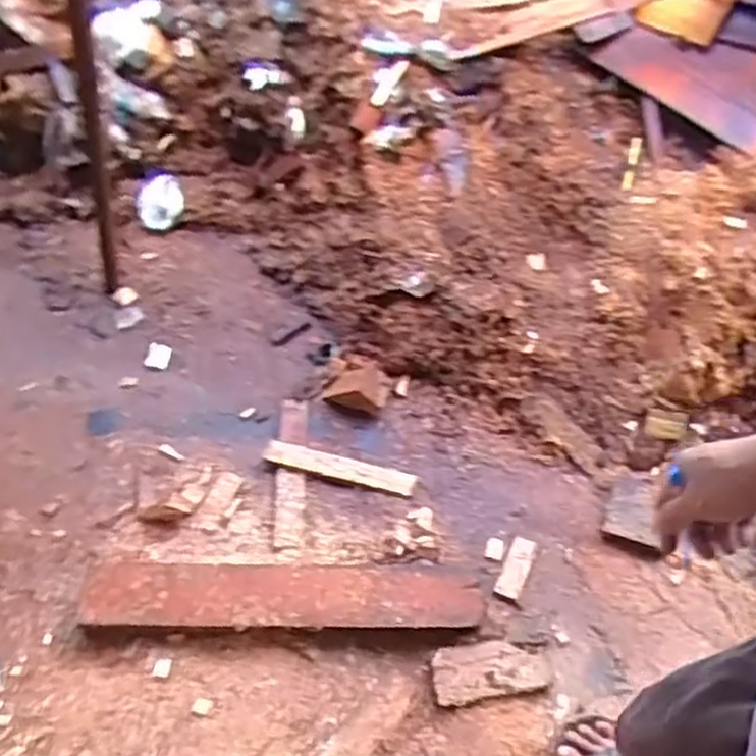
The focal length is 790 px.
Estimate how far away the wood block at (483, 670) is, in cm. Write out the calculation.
Endpoints: (431, 684), (546, 661)
Real span ≈ 19.3 cm
Span in the image = sqrt((546 - 431)^2 + (684 - 661)^2) = 117 px
Distance = focal length * real span / span in the image = 790 * 19.3 / 117 = 130.3 cm
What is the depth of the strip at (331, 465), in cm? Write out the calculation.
Endpoints: (264, 450), (415, 487)
Real span ≈ 29.9 cm
Span in the image = sqrt((415 - 264)^2 + (487 - 450)^2) = 155 px
Distance = focal length * real span / span in the image = 790 * 29.9 / 155 = 152.4 cm
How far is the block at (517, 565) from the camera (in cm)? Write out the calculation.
Endpoints: (527, 539), (504, 599)
Real span ≈ 11.6 cm
Span in the image = sqrt((527 - 504)^2 + (599 - 539)^2) = 64 px
Distance = focal length * real span / span in the image = 790 * 11.6 / 64 = 143.2 cm
